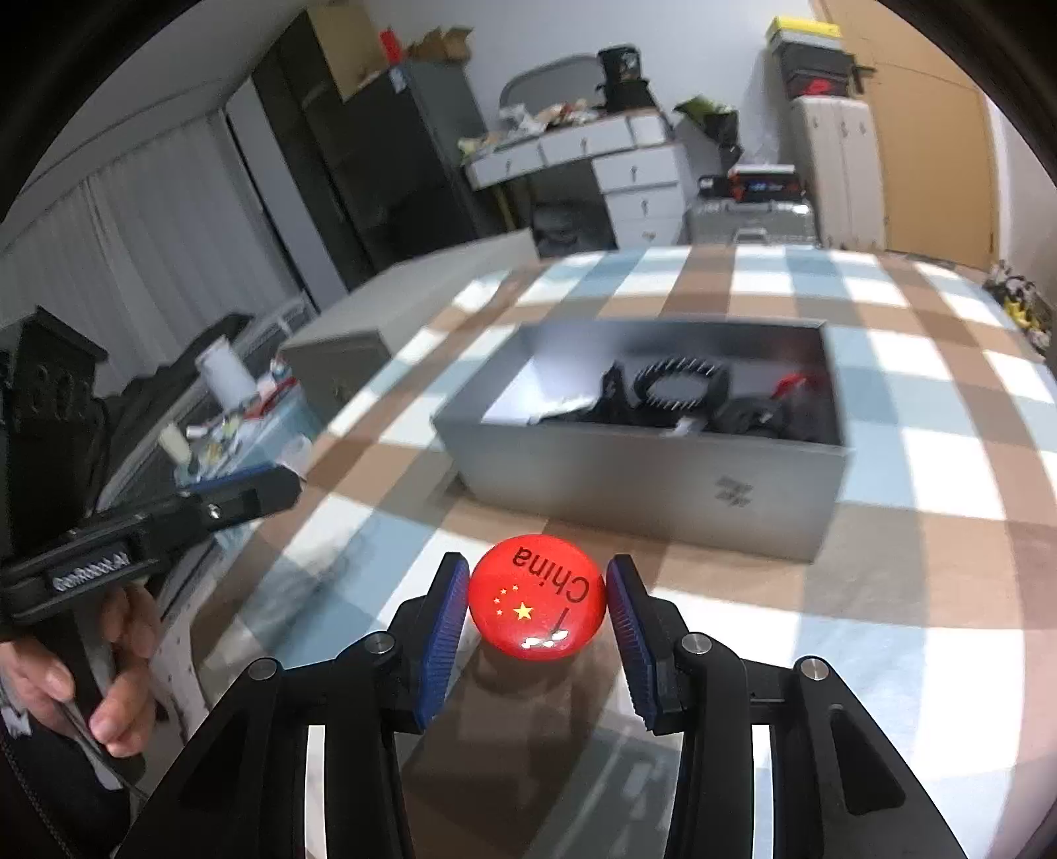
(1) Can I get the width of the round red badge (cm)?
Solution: Roughly 4.2 cm.
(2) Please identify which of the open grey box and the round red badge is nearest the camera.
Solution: The closer one is the round red badge.
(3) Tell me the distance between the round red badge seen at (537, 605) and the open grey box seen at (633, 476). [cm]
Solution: approx 6.7 cm
